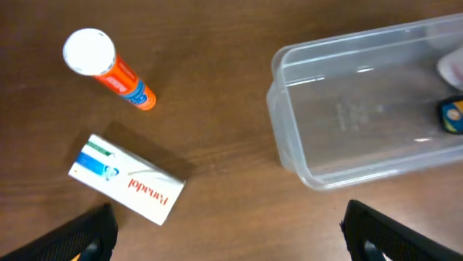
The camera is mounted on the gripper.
After an up-down flip of the picture, where would the small bottle at (92, 58) sit relative to the white bottle at (451, 62): left or right?
(A) left (B) right

A

Is `depth(the white bottle at (451, 62)) - depth(the small bottle at (92, 58))` negative or positive?
(A) negative (B) positive

B

Dragging both straight at the camera, does the white bottle at (451, 62) reach it after the small bottle at (92, 58)?
(A) yes (B) no

A

